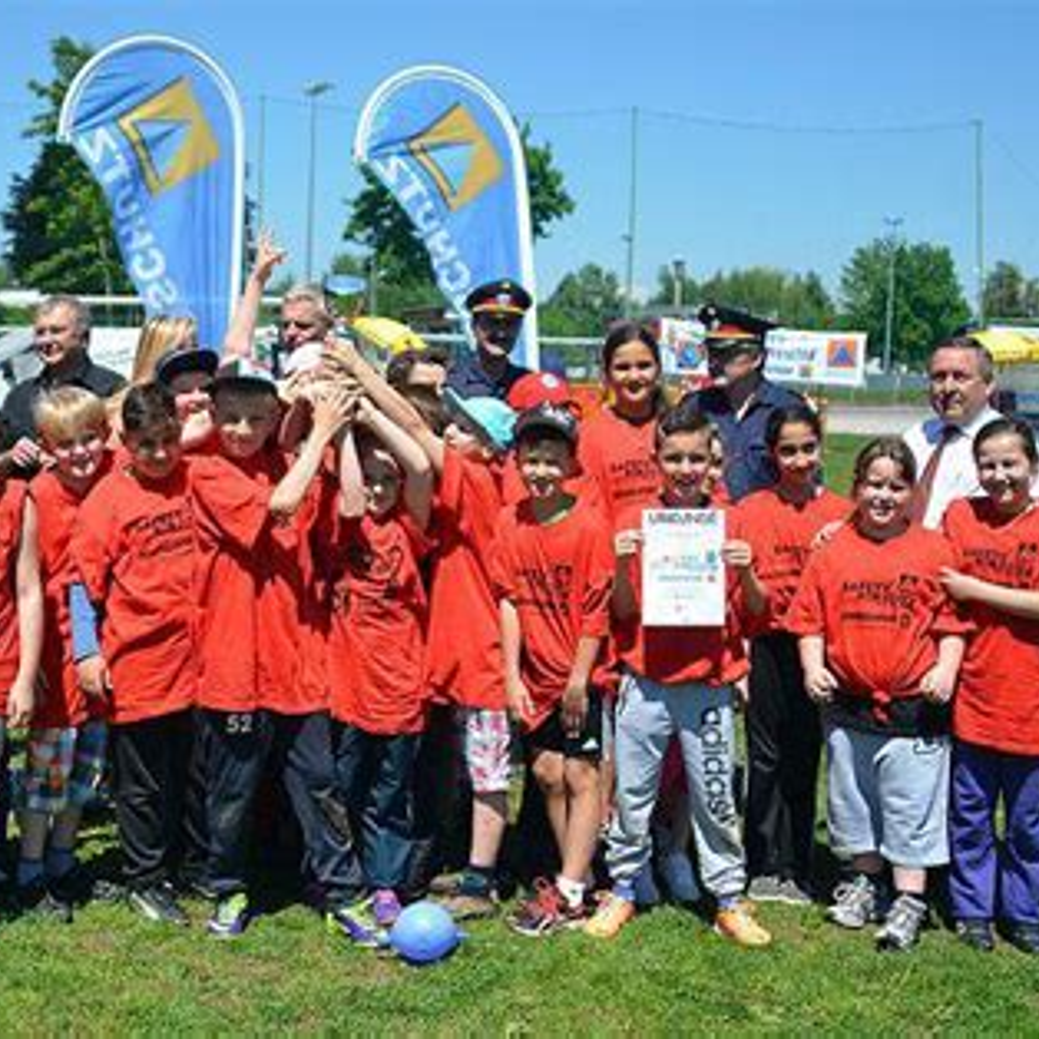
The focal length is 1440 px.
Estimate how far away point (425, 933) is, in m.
5.199
